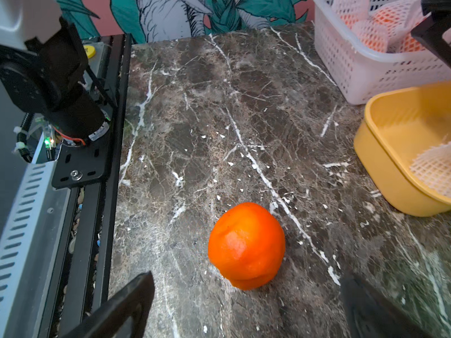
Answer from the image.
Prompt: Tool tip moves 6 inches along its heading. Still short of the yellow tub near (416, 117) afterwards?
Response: Yes.

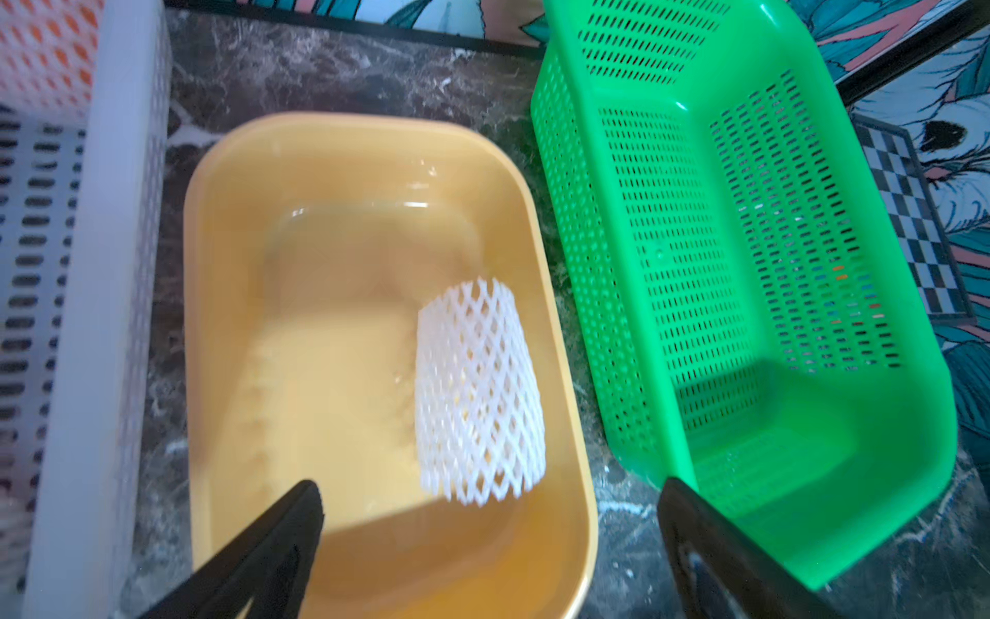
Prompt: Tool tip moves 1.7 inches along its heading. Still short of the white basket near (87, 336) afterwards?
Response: No.

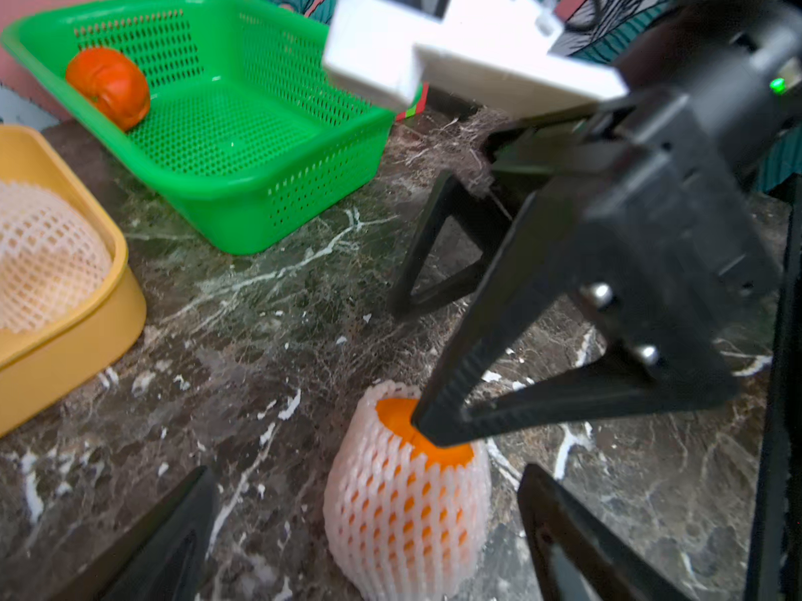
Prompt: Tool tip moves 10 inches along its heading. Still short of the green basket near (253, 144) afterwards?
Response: Yes.

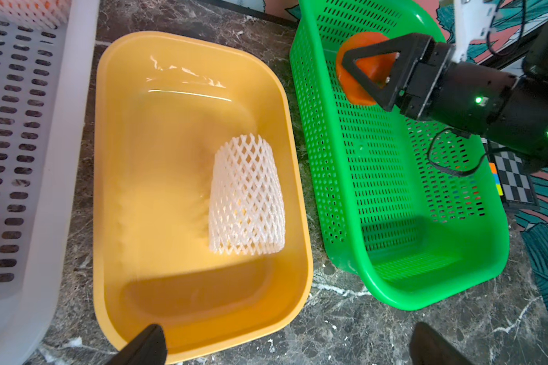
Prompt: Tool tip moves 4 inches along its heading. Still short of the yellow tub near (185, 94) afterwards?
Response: Yes.

